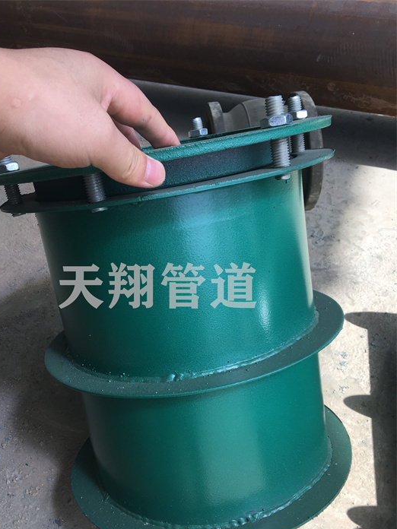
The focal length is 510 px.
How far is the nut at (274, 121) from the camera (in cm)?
32.5
